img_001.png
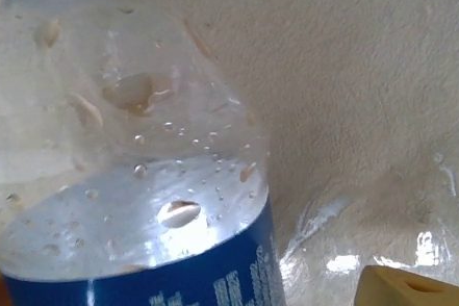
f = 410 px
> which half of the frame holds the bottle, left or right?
left
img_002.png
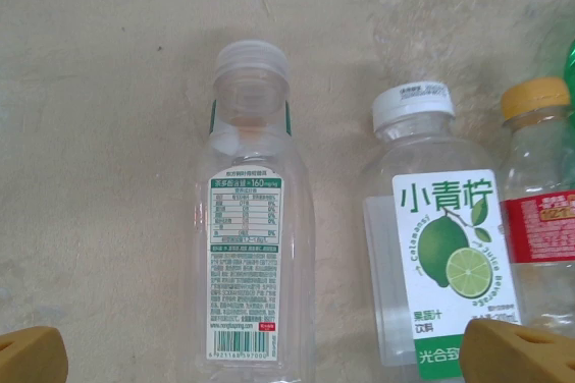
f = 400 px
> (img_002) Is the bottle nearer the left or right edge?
right
